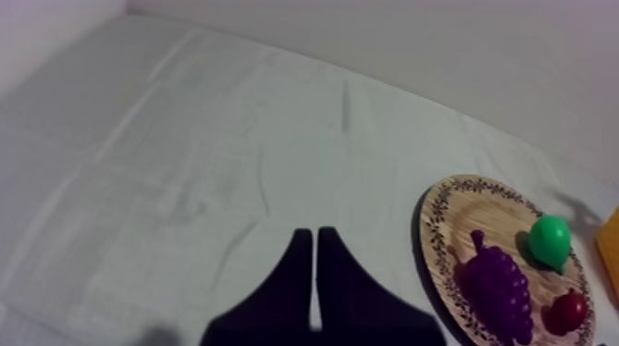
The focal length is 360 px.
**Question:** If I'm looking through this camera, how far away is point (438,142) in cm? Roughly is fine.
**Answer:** ~56 cm.

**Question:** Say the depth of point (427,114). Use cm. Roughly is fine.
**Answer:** ~62 cm.

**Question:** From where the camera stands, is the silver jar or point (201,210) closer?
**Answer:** This image doesn't seem to have a silver jar in it.

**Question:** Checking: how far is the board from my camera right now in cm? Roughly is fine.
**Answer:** ~44 cm.

